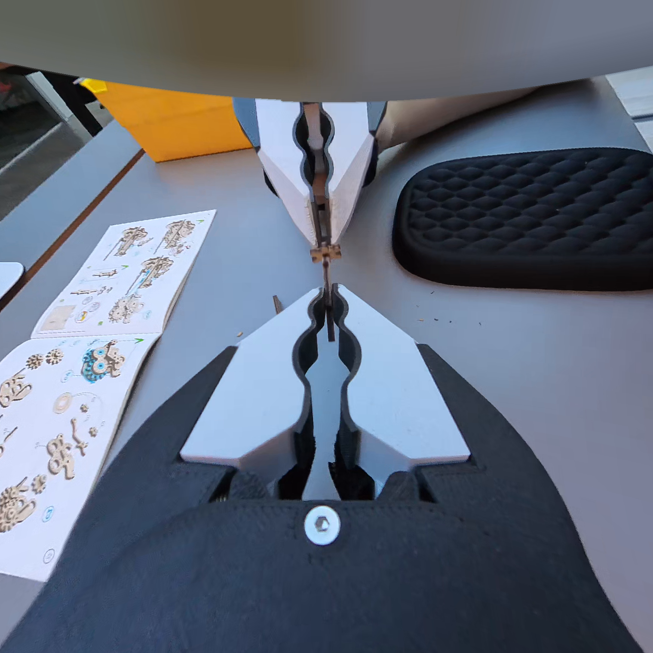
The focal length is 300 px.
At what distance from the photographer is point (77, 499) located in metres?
0.188

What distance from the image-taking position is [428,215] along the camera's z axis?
0.221 meters

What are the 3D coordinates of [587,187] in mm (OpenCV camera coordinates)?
(178, -95, 199)

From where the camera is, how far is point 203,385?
3.27 inches

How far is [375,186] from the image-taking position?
0.283 metres

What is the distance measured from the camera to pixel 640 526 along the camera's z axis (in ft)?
0.407

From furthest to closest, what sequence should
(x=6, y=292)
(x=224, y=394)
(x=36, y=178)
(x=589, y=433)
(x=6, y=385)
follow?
1. (x=36, y=178)
2. (x=6, y=292)
3. (x=6, y=385)
4. (x=589, y=433)
5. (x=224, y=394)

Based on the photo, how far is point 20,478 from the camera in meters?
0.204

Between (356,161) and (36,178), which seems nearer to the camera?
(356,161)

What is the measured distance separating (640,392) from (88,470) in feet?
1.028

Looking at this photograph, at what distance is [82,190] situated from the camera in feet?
1.419

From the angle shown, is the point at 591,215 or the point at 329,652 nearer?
the point at 329,652

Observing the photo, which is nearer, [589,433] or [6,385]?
[589,433]

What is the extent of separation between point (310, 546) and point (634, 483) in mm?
162

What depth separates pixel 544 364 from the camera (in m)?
0.165

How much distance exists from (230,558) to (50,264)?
432 mm

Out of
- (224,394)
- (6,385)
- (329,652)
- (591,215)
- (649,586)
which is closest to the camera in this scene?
(329,652)

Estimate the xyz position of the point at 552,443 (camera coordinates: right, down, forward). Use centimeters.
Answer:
(11.0, 5.6, 14.6)

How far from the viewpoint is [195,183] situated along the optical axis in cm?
36.8

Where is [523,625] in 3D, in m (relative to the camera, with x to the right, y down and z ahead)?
(0.026, 0.040, 0.041)

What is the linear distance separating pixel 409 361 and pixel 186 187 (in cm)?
38.4

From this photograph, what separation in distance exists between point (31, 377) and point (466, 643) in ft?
1.056

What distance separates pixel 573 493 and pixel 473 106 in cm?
32.5
